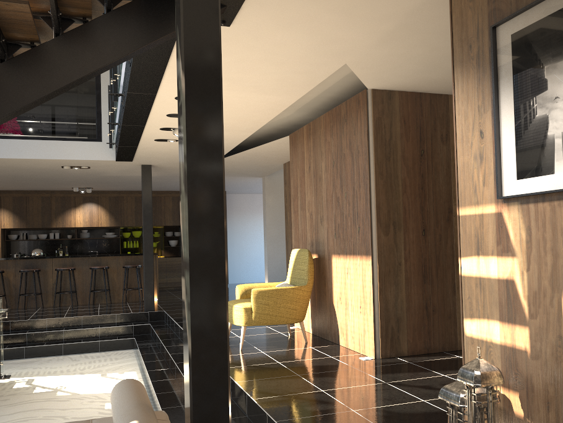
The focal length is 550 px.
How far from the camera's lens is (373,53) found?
450 cm

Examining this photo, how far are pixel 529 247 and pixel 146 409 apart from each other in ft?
6.41

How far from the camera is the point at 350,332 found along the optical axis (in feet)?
19.3

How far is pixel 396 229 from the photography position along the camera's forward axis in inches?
217

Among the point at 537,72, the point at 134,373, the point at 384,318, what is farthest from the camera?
the point at 134,373

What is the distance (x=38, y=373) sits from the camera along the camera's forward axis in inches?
302

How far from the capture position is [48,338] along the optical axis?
9138 mm

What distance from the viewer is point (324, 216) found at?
21.5 ft

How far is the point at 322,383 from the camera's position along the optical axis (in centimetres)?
452

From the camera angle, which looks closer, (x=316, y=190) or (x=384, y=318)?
(x=384, y=318)

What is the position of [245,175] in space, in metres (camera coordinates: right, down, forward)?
(-0.79, -0.80, 12.19)

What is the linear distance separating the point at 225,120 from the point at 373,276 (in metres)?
2.71

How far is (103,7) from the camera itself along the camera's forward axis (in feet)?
11.7

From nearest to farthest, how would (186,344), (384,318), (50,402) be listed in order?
(186,344), (384,318), (50,402)

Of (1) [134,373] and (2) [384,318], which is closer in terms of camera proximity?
(2) [384,318]

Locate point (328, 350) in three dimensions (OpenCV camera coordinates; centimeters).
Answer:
(51, 150, 592)

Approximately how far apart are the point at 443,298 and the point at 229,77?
3071mm

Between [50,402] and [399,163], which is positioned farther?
[50,402]

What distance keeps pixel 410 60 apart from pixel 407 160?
47.4 inches

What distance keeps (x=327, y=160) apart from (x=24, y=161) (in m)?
5.79

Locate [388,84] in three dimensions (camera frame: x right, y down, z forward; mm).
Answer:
(1040, -1240, 5383)

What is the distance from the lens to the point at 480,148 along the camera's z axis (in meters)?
3.04

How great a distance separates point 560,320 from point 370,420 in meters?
1.53
